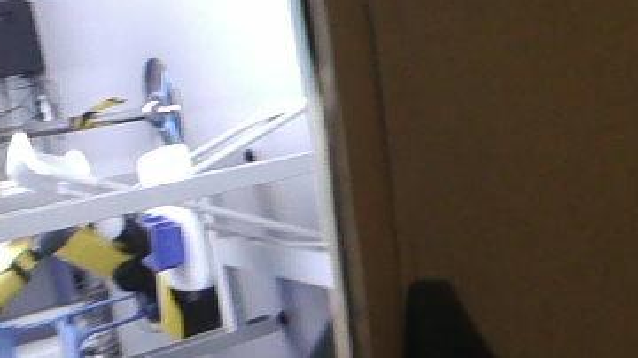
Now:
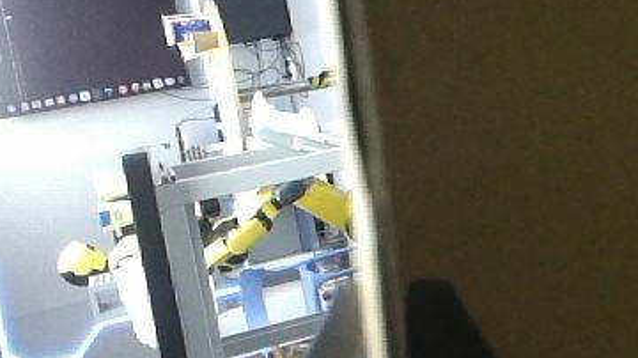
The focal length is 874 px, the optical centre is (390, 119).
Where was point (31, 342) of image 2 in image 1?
out of view
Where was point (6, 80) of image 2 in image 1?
out of view
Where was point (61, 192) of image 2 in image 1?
out of view
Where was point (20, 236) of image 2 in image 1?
out of view
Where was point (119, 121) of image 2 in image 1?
out of view
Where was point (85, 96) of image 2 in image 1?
out of view
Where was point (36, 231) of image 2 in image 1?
out of view
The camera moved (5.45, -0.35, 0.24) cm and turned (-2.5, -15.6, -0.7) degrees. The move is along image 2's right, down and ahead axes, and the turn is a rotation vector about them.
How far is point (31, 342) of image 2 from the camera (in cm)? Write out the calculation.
Same point in image 1: out of view, so can't triangulate
Depth by eye ~ 463.6 cm
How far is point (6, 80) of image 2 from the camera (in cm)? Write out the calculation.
Same point in image 1: out of view, so can't triangulate
Depth by eye ~ 440.6 cm
